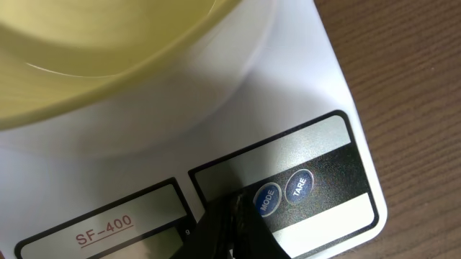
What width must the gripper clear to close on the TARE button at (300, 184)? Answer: 0.4 inches
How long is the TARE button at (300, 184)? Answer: 0.6 inches
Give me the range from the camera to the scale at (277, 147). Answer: 3.7 inches
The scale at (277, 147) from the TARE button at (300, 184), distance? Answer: 0.7 inches
